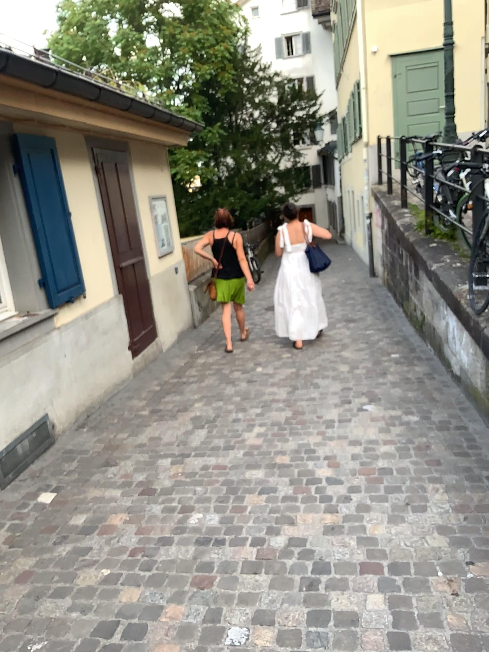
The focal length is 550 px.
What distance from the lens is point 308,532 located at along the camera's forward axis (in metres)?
2.59

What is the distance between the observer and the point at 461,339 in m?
4.23

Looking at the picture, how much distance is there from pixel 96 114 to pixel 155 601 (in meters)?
3.71

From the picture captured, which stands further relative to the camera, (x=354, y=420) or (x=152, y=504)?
(x=354, y=420)

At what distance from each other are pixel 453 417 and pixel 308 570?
189 cm

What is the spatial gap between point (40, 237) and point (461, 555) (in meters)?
3.41

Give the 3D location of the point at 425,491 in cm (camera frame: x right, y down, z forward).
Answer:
(93, 87, 284)

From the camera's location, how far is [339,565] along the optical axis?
2.32 meters

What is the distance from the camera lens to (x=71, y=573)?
247 cm

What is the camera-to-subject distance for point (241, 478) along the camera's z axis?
3217 millimetres

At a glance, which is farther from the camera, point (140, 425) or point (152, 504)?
point (140, 425)

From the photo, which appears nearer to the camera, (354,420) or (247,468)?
(247,468)

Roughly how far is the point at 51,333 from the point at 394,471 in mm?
2587

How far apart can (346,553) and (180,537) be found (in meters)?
0.80

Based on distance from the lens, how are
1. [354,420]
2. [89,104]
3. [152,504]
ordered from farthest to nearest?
[89,104] > [354,420] > [152,504]

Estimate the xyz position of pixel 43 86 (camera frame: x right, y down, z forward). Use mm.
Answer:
(-1328, -1560, 3600)

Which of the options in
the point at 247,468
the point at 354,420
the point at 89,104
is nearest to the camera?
the point at 247,468

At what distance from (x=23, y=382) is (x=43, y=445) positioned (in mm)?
483

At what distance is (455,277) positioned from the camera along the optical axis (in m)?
4.45

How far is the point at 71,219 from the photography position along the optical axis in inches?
178

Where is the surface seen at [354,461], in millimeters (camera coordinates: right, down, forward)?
(649, 819, 3277)

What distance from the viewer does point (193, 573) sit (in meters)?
2.38

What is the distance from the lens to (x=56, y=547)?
2691mm
